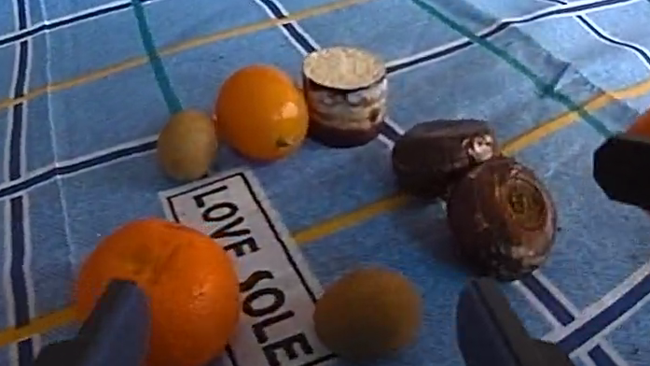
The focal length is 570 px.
The kiwi near (366, 314) is approximately 3.0 centimetres in width.
The range from the camera to the kiwi near (366, 314) is 14.4 centimetres.
As the crow flies, the kiwi near (366, 314) to the large orange near (185, 272) is 4.8 centimetres.
The camera sees the dark purple-brown fruit near (501, 209) at a depth of 16.3 centimetres.
The depth of the large orange near (185, 272) is 14.3 centimetres.
